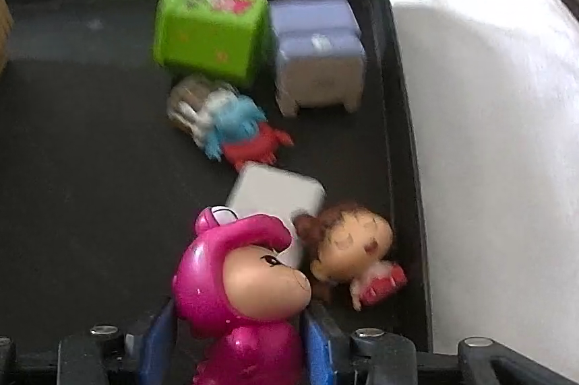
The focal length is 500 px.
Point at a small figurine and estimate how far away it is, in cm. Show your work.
Location: (346, 241)
Edge pixels: (335, 205), (367, 306)
Size in the image = √((367 − 335)² + (306 − 205)²) = 106 px
Actual size ≈ 3.8 cm
Depth = focal length × actual size ÷ size in the image = 500 × 3.8 ÷ 106 = 17.9 cm
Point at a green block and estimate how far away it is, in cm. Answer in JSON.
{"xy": [208, 29], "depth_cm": 22.5}
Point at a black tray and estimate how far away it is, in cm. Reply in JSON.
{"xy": [77, 196], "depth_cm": 22.1}
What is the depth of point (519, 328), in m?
0.165
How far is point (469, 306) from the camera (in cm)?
17.3
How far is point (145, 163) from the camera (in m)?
0.229
